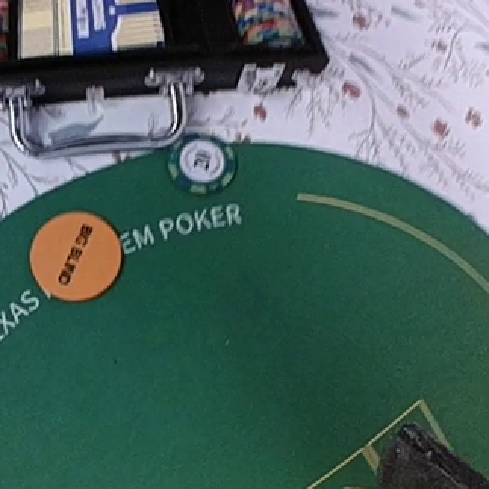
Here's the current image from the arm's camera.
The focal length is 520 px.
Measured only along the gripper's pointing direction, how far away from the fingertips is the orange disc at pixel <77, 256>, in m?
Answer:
approx. 0.170 metres
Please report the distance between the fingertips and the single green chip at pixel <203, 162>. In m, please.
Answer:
approx. 0.221 metres
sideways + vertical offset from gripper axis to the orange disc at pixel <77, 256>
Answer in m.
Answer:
left: 0.050 metres / down: 0.055 metres
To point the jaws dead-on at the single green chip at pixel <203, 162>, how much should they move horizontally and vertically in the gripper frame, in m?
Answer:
right: 0.018 metres / down: 0.021 metres
